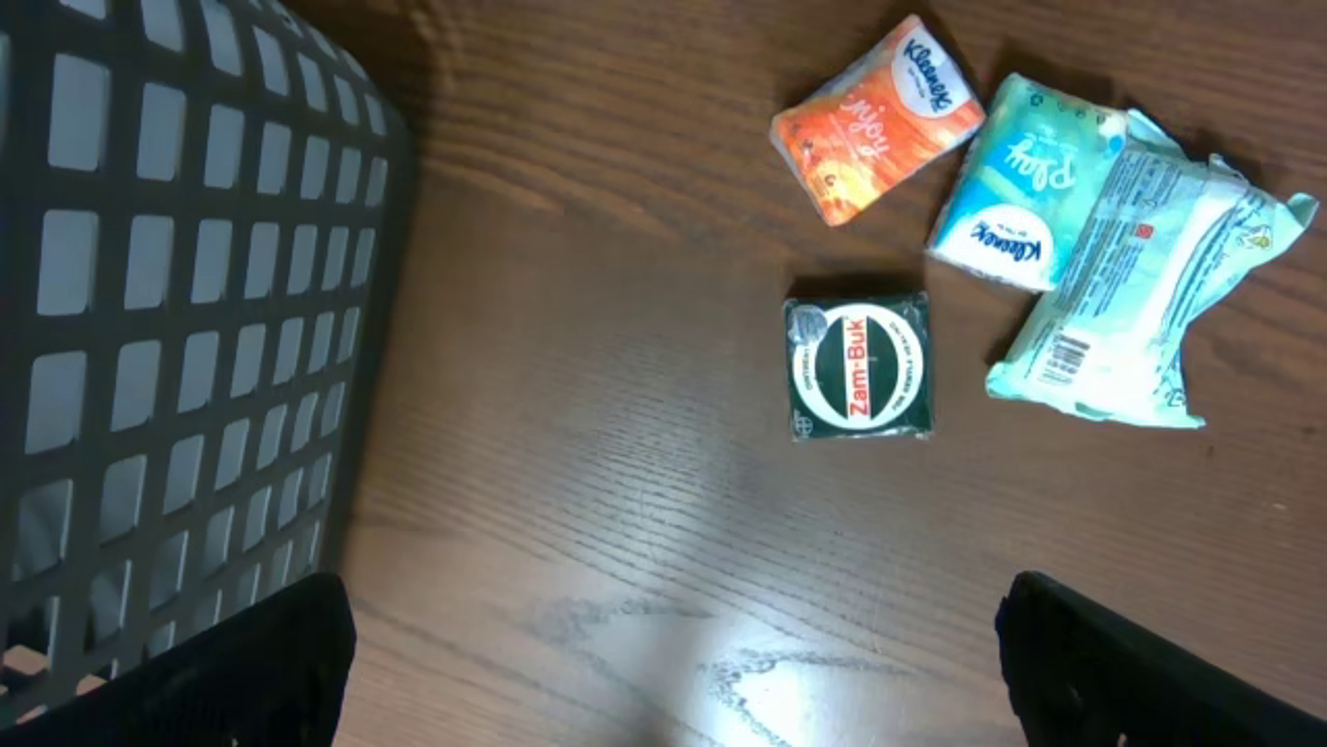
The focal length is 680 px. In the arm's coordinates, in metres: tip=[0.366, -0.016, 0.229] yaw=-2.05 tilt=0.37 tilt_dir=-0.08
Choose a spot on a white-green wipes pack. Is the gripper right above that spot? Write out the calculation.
White-green wipes pack: at (1187, 227)
Where the gripper would land: (741, 385)
Offset right in the picture ~ 0.169 m
Offset up in the picture ~ 0.071 m
Picture right, in the arm's axes = (cos(yaw), sin(yaw)) = (cos(-2.05), sin(-2.05)) = (-0.461, -0.887)
Picture up, in the arm's axes = (-sin(yaw), cos(yaw)) = (0.887, -0.461)
Move = offset right * picture right + offset up * picture up = 0.169 * (-0.461, -0.887) + 0.071 * (0.887, -0.461) = (-0.015, -0.183) m
Goal = tip + move = (0.366, -0.016) + (-0.015, -0.183) = (0.351, -0.199) m
Length of the move = sqrt((-0.015)**2 + (-0.183)**2) = 0.184 m
Lined up (within 0.02 m)? 0.184 >= 0.02, so no
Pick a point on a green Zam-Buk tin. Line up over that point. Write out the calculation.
Green Zam-Buk tin: at (859, 341)
Where the gripper would land: (741, 385)
Offset right in the picture ~ 0.052 m
Offset up in the picture ~ 0.025 m
Picture right, in the arm's axes = (cos(yaw), sin(yaw)) = (cos(-2.05), sin(-2.05)) = (-0.461, -0.887)
Picture up, in the arm's axes = (-sin(yaw), cos(yaw)) = (0.887, -0.461)
Move = offset right * picture right + offset up * picture up = 0.052 * (-0.461, -0.887) + 0.025 * (0.887, -0.461) = (-0.002, -0.058) m
Goal = tip + move = (0.366, -0.016) + (-0.002, -0.058) = (0.364, -0.074) m
Length of the move = sqrt((-0.002)**2 + (-0.058)**2) = 0.058 m
Already lined up (within 0.02 m)? 0.058 >= 0.02, so no
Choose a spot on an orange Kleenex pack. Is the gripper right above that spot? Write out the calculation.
Orange Kleenex pack: at (896, 113)
Where the gripper would land: (741, 385)
Offset right in the picture ~ 0.062 m
Offset up in the picture ~ 0.117 m
Picture right, in the arm's axes = (cos(yaw), sin(yaw)) = (cos(-2.05), sin(-2.05)) = (-0.461, -0.887)
Picture up, in the arm's axes = (-sin(yaw), cos(yaw)) = (0.887, -0.461)
Move = offset right * picture right + offset up * picture up = 0.062 * (-0.461, -0.887) + 0.117 * (0.887, -0.461) = (0.075, -0.109) m
Goal = tip + move = (0.366, -0.016) + (0.075, -0.109) = (0.441, -0.125) m
Length of the move = sqrt(0.075**2 + (-0.109)**2) = 0.132 m
Lined up (within 0.02 m)? 0.132 >= 0.02, so no
